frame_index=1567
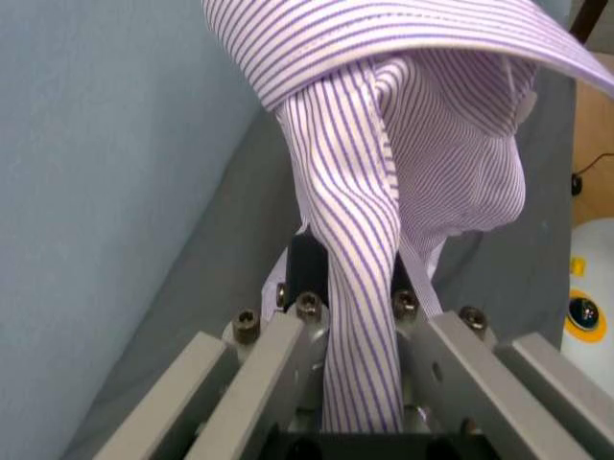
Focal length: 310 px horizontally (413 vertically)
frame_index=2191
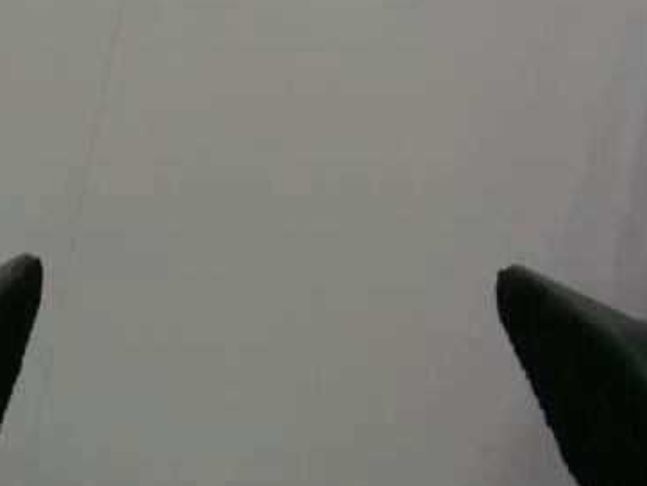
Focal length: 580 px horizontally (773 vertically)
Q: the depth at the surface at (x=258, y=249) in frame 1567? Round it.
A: Approximately 0.52 m.
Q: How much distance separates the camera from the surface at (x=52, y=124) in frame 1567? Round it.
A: 0.34 m from the camera.
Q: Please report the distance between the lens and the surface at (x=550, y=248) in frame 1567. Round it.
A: 0.46 m, roughly.
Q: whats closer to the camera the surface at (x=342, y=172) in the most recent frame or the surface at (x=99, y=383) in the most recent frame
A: That would be the surface at (x=99, y=383) in the most recent frame.
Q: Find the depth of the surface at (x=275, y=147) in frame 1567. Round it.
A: 0.63 m from the camera.
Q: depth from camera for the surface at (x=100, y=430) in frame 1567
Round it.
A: 0.42 m, roughly.
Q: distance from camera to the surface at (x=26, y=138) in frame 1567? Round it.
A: Maybe 0.32 m.
